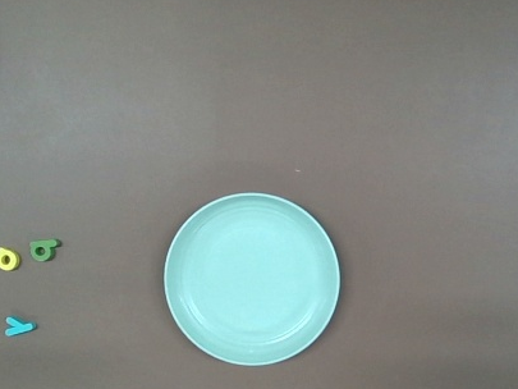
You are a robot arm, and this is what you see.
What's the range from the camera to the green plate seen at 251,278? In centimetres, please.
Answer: 58.0 centimetres
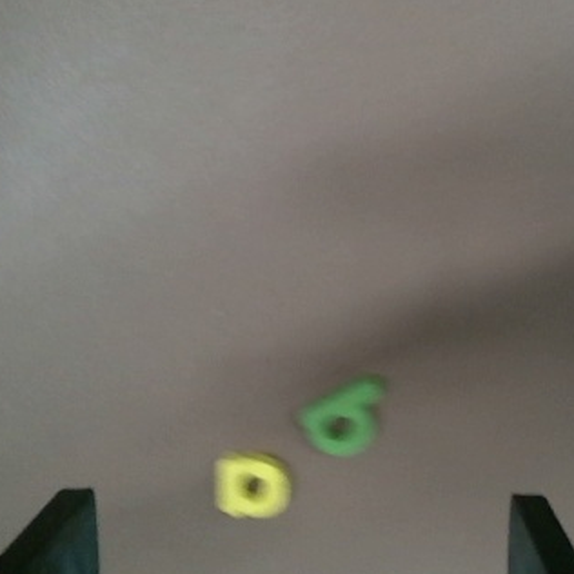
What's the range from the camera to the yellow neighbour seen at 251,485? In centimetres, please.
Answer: 28.9 centimetres
